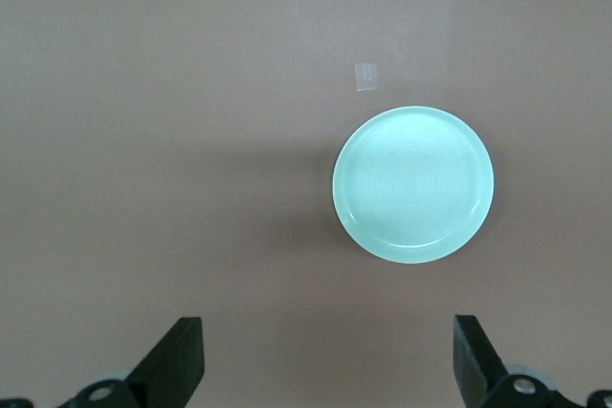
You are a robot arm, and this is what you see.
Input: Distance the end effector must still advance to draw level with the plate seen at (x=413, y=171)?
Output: about 33.5 cm
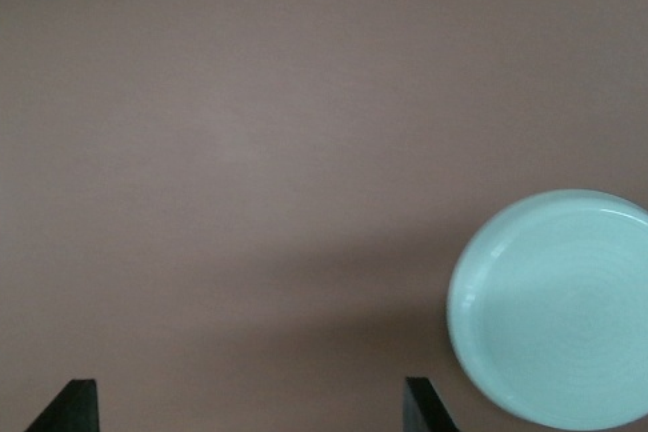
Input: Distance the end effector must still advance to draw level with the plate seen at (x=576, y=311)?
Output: about 19.6 cm
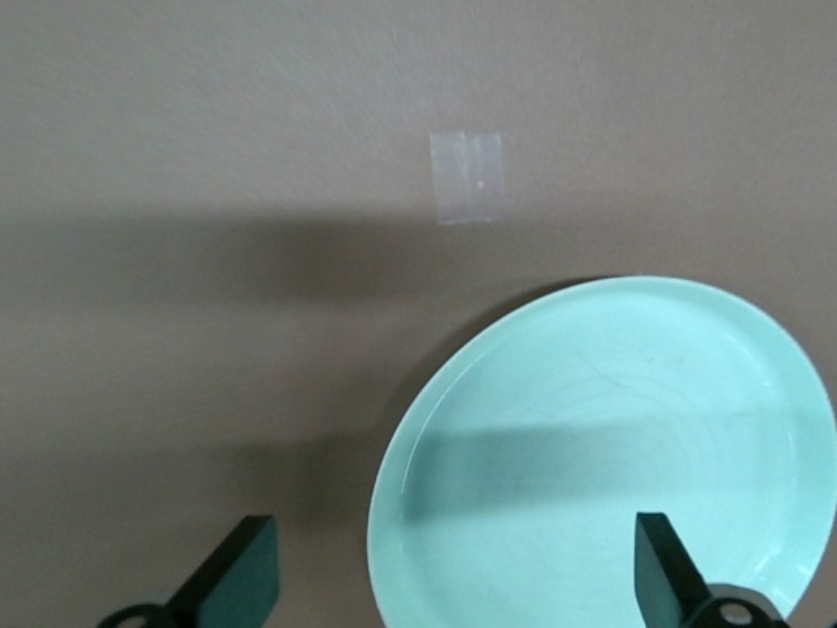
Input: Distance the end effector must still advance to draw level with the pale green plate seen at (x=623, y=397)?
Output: about 6.6 cm
